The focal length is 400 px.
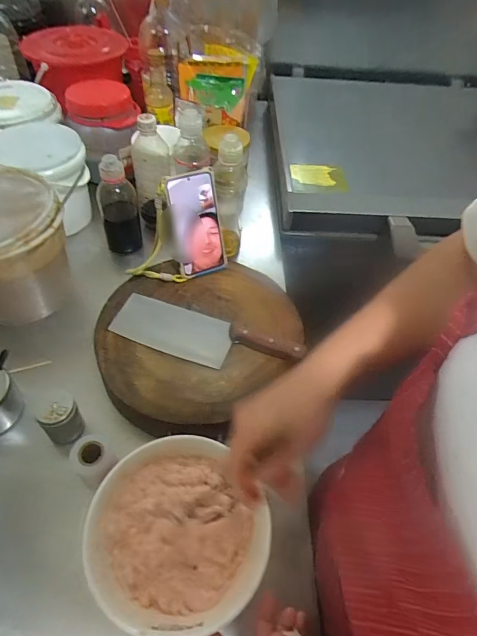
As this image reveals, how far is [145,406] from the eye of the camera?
536 mm

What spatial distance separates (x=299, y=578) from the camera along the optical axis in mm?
503

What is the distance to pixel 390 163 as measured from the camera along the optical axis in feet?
4.900

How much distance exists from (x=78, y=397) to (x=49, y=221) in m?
0.261

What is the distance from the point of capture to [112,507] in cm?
46.5

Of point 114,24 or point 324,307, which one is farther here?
point 114,24

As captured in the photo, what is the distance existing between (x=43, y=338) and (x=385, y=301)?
0.547 meters

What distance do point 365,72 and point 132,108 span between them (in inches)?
38.65

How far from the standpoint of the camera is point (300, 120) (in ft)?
4.462

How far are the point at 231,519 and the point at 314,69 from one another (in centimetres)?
144.5

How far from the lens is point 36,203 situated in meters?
0.605

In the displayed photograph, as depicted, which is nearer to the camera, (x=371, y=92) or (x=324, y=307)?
(x=324, y=307)

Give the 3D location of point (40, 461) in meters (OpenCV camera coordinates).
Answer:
(-0.273, 0.198, 0.557)

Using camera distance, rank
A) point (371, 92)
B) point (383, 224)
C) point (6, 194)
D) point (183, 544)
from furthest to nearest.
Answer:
point (371, 92), point (383, 224), point (6, 194), point (183, 544)

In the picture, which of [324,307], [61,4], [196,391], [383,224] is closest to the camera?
[196,391]

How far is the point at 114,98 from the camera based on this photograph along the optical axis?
0.833 m

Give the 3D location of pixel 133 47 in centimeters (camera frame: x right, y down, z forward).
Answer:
(-28.0, -72.0, 107.4)

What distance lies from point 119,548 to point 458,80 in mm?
1490

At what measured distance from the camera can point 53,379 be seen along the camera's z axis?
2.042 ft

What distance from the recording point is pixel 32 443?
1.863 feet

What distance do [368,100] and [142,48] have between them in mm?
714

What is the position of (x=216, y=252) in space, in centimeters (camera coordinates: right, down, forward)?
(-3.7, -11.0, 67.4)

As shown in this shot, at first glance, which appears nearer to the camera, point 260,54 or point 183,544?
point 183,544
